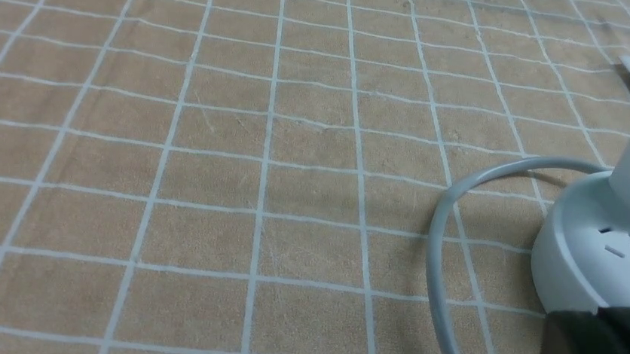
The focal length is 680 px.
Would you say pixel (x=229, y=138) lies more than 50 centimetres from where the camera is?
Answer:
no
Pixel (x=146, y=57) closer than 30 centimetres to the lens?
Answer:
no
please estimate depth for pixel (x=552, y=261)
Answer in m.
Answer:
Roughly 0.291 metres from the viewpoint.
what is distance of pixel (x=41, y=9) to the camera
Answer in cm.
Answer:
Somewhere near 45.0 centimetres.
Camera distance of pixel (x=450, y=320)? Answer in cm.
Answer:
Approximately 28.3 centimetres.
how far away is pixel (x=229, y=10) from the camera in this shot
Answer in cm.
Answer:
I'd say 48.8 centimetres.
